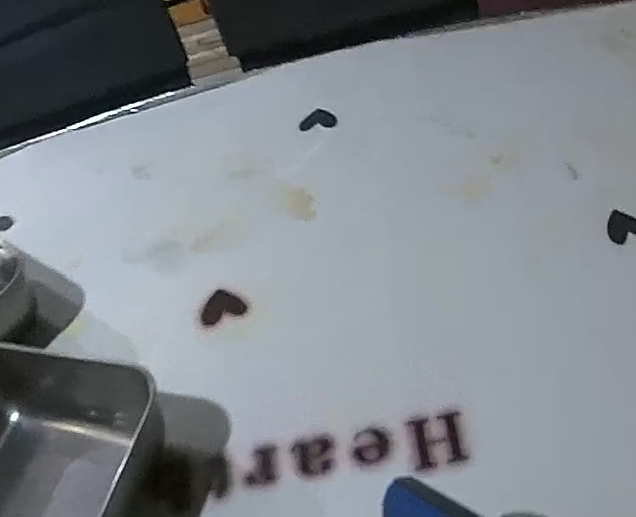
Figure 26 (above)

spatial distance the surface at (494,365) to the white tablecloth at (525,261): 6.8 centimetres
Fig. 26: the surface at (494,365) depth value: 29.6 centimetres
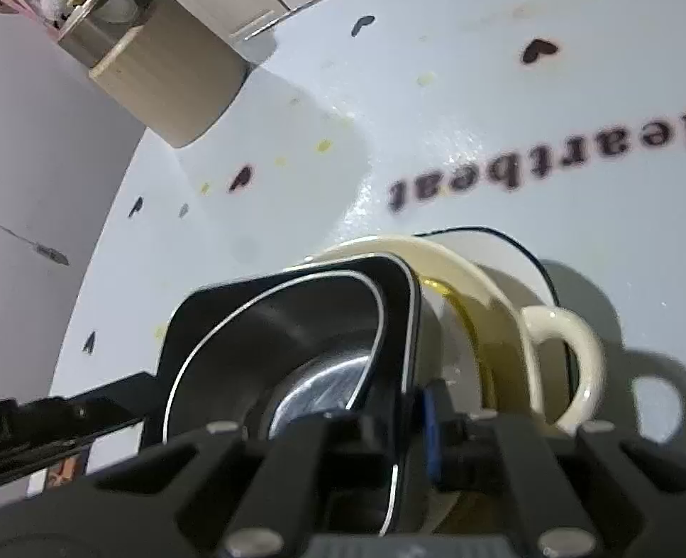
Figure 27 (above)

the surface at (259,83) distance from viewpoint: 56.0 centimetres
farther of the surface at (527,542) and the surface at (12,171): The surface at (12,171)
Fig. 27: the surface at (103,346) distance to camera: 53.7 centimetres
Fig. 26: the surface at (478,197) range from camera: 37.6 centimetres
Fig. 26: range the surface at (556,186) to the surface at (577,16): 23.4 centimetres
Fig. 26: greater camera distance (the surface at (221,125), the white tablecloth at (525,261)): The surface at (221,125)
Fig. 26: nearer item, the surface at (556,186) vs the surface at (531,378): The surface at (531,378)
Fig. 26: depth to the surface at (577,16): 50.8 centimetres
